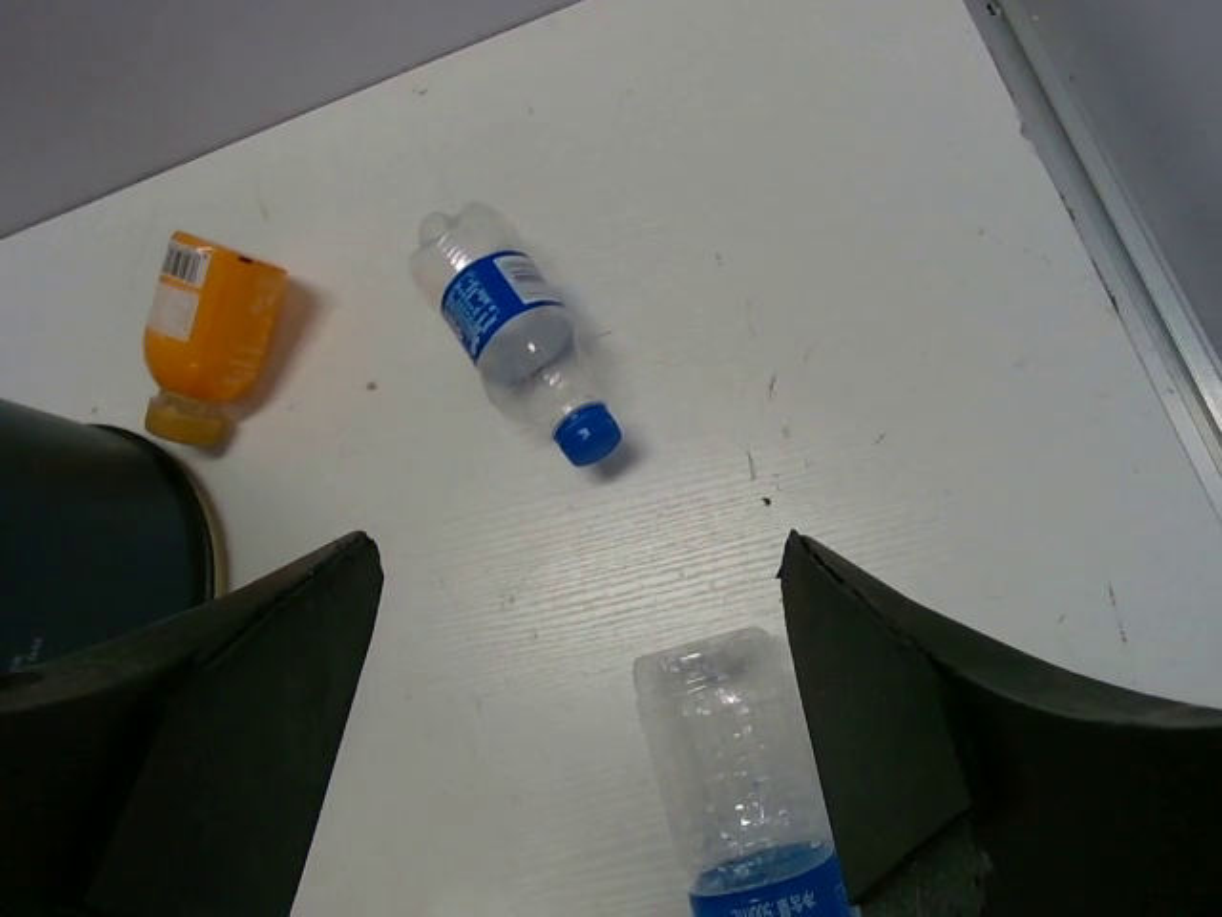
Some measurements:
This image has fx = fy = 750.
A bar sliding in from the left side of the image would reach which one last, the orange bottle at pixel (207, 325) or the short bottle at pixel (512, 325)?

the short bottle

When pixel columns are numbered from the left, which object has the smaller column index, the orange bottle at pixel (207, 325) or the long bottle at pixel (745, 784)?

the orange bottle

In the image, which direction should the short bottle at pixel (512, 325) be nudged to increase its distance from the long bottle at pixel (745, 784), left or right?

left

